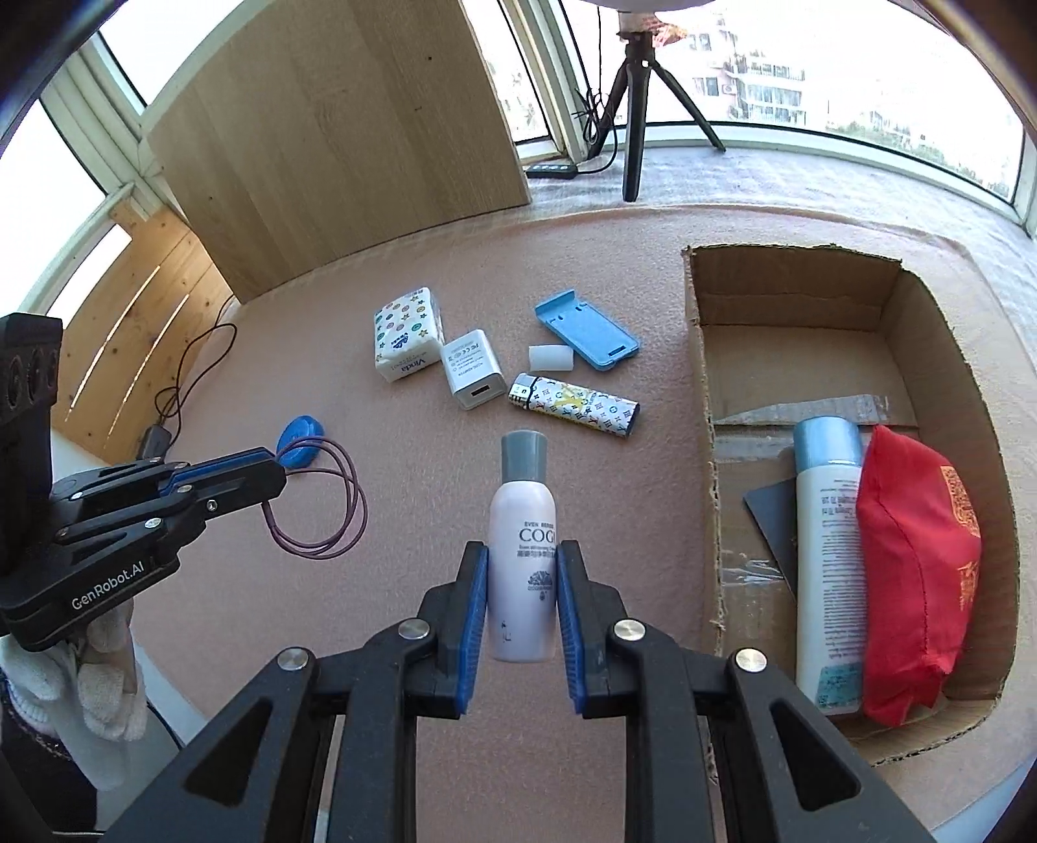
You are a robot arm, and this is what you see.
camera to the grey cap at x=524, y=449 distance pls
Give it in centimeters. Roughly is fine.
12cm

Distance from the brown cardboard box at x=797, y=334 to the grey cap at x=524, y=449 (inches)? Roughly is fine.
9in

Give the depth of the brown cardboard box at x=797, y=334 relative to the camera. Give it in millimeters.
211mm

